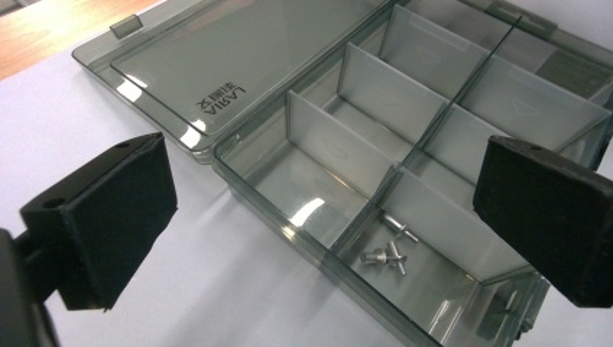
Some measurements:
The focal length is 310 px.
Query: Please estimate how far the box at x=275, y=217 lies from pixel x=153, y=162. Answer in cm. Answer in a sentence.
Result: The straight-line distance between the box at x=275, y=217 and pixel x=153, y=162 is 5.6 centimetres.
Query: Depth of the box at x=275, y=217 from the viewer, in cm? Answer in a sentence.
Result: The box at x=275, y=217 sits 12.5 centimetres from the camera.
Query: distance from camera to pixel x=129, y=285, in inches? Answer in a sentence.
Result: Pixel x=129, y=285 sits 5.7 inches from the camera.
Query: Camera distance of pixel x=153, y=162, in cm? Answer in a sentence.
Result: Seen from the camera, pixel x=153, y=162 lies at a depth of 8.0 centimetres.
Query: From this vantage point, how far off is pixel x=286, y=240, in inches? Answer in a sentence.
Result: Pixel x=286, y=240 has a depth from the camera of 6.2 inches.
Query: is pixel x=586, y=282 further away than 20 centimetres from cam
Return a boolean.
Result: false
